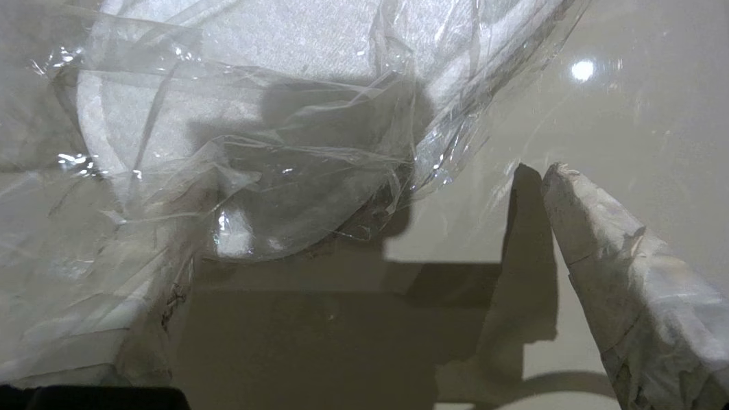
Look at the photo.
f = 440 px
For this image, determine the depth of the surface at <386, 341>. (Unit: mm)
Roughly 368 millimeters
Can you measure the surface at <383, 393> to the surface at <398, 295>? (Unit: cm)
Roughly 8.2 centimeters
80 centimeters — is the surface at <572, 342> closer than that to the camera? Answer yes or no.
Yes
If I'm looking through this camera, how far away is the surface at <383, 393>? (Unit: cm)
Roughly 36.2 centimeters
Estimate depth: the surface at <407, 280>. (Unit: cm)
Roughly 37.4 centimeters
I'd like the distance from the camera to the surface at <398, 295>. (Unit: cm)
Roughly 37.1 centimeters
